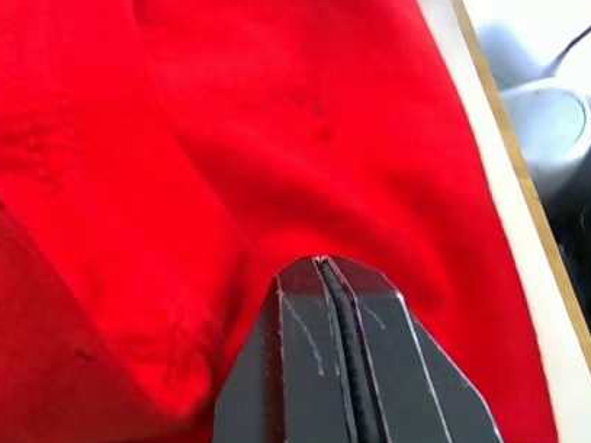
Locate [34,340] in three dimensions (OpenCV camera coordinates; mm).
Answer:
(-29, 13, 62)

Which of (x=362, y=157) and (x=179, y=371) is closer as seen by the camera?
(x=179, y=371)

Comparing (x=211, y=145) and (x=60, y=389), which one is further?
(x=211, y=145)

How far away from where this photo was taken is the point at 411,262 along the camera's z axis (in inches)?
4.59

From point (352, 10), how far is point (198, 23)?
0.048 metres

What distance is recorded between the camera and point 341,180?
0.396ft

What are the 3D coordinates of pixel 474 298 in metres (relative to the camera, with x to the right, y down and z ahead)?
(0.037, 0.016, 0.120)

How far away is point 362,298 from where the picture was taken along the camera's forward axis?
0.075 meters

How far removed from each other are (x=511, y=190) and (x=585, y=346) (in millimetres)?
45

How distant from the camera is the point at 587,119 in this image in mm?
382

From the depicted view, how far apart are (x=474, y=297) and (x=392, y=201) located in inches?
1.02

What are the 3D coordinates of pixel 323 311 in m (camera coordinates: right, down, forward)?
(0.003, 0.011, 0.072)

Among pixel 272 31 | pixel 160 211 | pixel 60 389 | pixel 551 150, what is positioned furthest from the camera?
pixel 551 150

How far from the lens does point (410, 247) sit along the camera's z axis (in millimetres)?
118

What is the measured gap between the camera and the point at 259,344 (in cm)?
6.9

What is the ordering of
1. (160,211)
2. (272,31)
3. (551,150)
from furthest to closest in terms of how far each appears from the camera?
(551,150) → (272,31) → (160,211)

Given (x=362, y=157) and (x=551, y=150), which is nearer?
(x=362, y=157)

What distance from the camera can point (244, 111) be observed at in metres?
0.121

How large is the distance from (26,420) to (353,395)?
3.6 centimetres

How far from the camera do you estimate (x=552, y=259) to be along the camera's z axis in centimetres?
15.9

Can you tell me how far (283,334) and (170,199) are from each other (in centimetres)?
4.0

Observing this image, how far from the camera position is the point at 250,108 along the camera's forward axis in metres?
0.123

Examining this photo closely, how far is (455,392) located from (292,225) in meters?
0.053
